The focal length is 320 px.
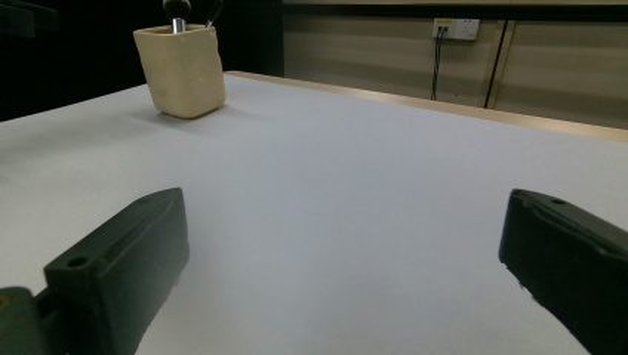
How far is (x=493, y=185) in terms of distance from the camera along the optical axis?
27.3cm

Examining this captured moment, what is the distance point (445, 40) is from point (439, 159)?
1.254 meters

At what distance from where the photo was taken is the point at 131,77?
86.4 centimetres

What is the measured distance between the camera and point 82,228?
24.7 cm

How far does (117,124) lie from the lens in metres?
0.428

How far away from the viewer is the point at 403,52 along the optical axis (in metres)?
1.454

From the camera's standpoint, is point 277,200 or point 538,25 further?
point 538,25

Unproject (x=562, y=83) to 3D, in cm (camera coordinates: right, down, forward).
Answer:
(95.7, -36.0, 122.9)

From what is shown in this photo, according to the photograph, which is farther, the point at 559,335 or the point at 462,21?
the point at 462,21

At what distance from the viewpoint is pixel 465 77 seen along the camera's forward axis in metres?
1.380

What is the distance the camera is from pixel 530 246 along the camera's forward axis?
0.078 meters

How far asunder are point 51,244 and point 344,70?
157.5cm

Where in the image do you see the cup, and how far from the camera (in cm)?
(181, 70), 39.4 cm

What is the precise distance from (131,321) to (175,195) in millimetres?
31

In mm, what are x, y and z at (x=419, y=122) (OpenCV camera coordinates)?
(130, -67, 394)

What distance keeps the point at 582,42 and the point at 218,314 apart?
1.510 m

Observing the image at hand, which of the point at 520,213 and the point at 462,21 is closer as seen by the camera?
the point at 520,213

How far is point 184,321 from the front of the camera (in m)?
0.176
